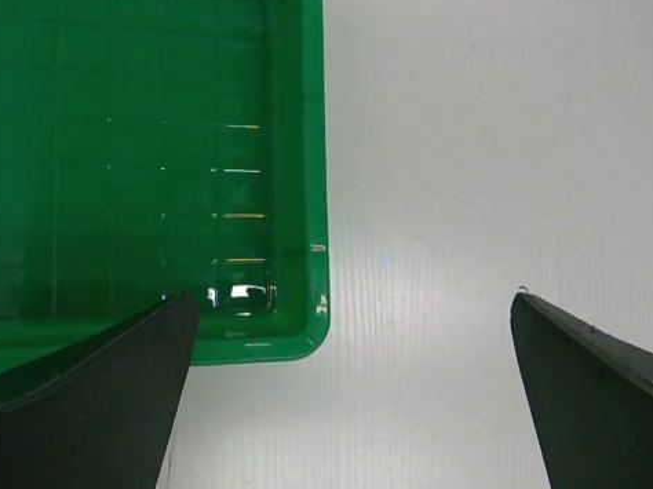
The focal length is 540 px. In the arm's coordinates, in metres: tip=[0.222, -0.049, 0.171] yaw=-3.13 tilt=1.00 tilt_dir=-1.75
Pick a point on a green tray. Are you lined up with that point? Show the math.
Green tray: at (120, 57)
Where the gripper would land if lowered straight down: (258, 303)
Offset right in the image ≈ -0.076 m
Offset up in the image ≈ 0.135 m
Image right, in the arm's axes = (cos(yaw), sin(yaw)) = (cos(-3.13), sin(-3.13)) = (-1.000, -0.012)
Image up, in the arm's axes = (-sin(yaw), cos(yaw)) = (0.012, -1.000)
Move = offset right × image right + offset up × image up = -0.076 × (-1.000, -0.012) + 0.135 × (0.012, -1.000) = (0.078, -0.134) m
New position = tip + move = (0.222, -0.049) + (0.078, -0.134) = (0.300, -0.183) m
Distance to move = √(0.078² + (-0.134)²) = 0.155 m
Lined up (within 0.02 m)? 0.155 ≥ 0.02, so no
